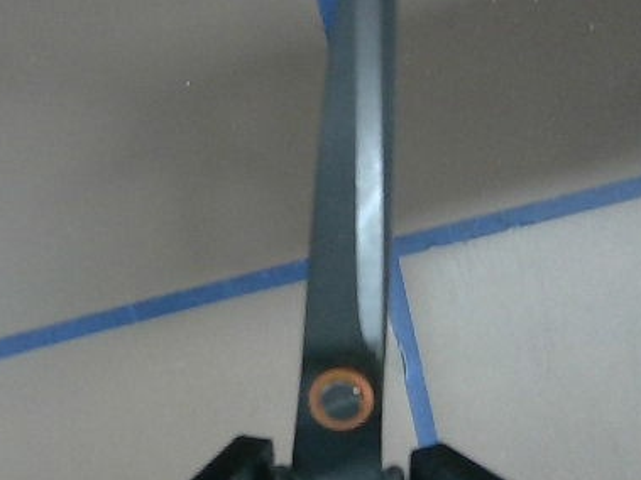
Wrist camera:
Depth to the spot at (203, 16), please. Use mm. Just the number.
335
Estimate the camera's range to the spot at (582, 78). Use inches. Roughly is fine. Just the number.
14
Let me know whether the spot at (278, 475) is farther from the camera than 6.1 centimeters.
yes
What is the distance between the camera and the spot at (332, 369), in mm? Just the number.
139
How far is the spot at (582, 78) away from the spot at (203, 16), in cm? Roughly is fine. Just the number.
17
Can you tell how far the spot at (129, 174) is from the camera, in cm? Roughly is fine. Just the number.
34
